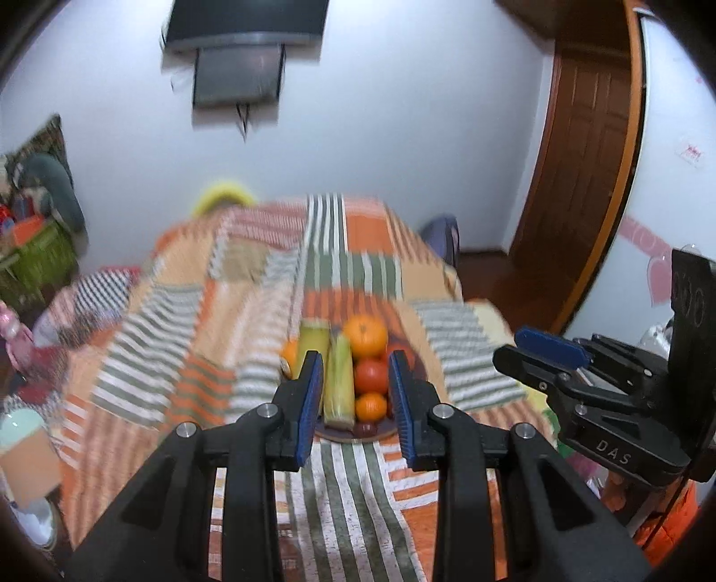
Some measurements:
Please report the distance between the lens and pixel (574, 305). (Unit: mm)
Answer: 1012mm
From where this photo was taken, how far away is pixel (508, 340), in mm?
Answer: 467mm
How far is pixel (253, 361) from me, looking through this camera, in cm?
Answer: 34.1cm
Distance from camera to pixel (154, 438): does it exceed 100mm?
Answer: yes
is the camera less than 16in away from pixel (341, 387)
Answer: yes
